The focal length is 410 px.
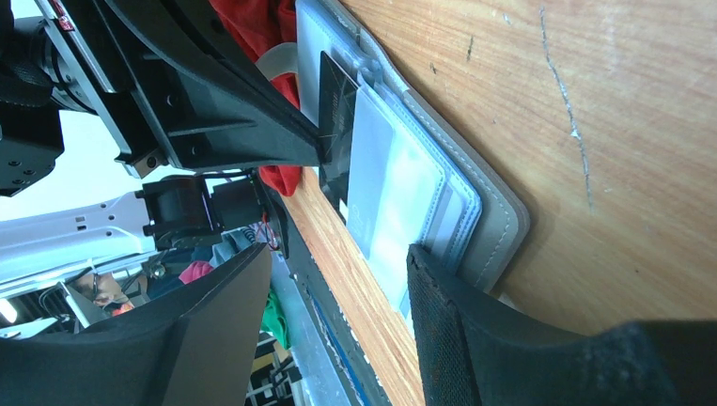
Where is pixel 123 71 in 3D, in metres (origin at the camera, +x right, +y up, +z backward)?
(-0.109, 0.061, -0.183)

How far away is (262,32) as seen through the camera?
236mm

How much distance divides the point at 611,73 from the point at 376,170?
9.2 centimetres

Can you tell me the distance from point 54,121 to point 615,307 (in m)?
0.32

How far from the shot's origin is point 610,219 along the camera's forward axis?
8.2 centimetres

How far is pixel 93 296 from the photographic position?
84.3 cm

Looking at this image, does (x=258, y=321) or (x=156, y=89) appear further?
(x=156, y=89)

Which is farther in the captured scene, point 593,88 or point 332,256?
point 332,256

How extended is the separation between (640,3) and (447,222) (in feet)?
0.23

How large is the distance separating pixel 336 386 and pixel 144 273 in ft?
2.07

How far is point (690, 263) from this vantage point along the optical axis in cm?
7.0

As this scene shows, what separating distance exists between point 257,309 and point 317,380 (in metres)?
0.53

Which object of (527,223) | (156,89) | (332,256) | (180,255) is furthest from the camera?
(180,255)

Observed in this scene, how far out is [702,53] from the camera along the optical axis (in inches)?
2.37

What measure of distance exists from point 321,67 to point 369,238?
3.13 inches

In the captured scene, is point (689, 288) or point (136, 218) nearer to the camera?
point (689, 288)

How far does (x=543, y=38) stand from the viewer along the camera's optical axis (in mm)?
84

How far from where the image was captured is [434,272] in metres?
0.11

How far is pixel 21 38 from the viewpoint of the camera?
21.2 cm

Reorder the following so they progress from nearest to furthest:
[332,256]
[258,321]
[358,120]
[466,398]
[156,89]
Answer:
[466,398]
[258,321]
[358,120]
[156,89]
[332,256]

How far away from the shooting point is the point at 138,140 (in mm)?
209

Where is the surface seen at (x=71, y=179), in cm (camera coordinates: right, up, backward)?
(-51.6, 4.3, -71.2)

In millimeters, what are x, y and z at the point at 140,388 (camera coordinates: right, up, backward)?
(-32, -28, -59)
